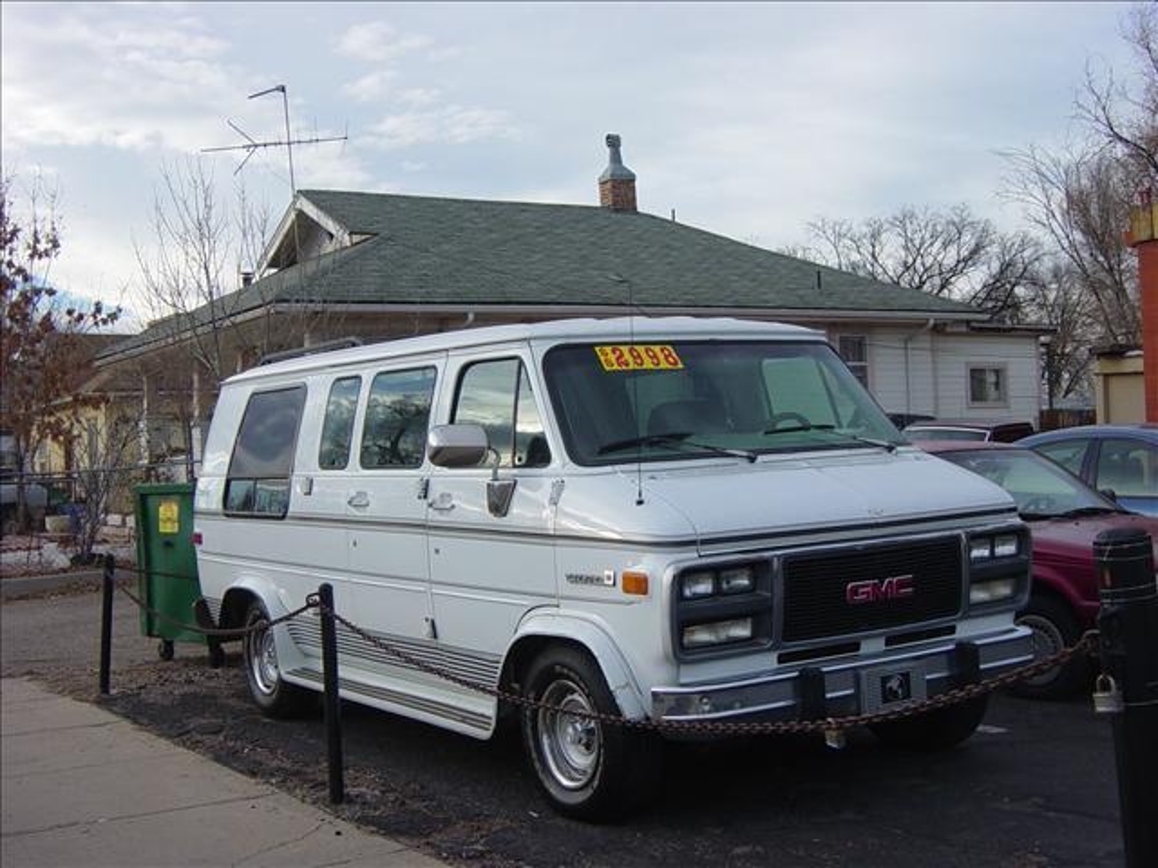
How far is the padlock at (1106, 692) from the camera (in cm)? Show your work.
Opposite edges: (1108, 675), (1108, 715)
Real span ≈ 12.1 cm
Span in pixels = 715 − 675 = 40 px
Focal length ≈ 1250 px
Distance from the camera = focal length × real span ÷ span in pixels = 1250 × 12.1 ÷ 40 = 378.1 cm
